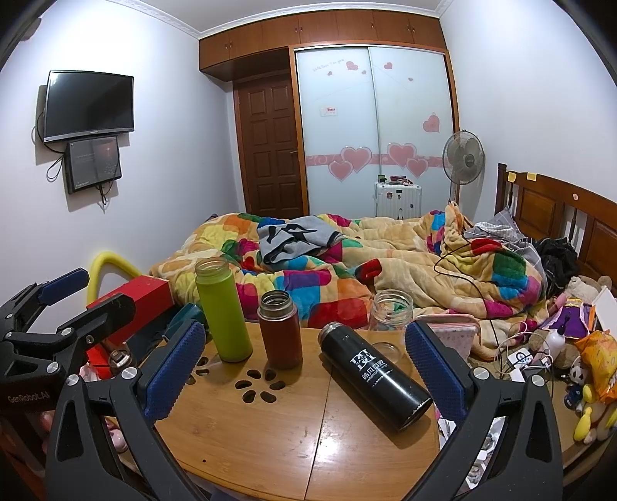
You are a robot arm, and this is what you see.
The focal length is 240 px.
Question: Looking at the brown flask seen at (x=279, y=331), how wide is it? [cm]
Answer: Best guess: 5.9 cm.

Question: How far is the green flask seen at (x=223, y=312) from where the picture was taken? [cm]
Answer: 34.6 cm.

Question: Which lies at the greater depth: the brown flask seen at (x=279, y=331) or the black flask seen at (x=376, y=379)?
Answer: The brown flask, it's more distant.

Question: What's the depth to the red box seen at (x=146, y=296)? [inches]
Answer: Depth: 23.8 in.

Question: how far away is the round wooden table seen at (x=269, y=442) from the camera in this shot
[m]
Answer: The round wooden table seen at (x=269, y=442) sits about 0.236 m away.

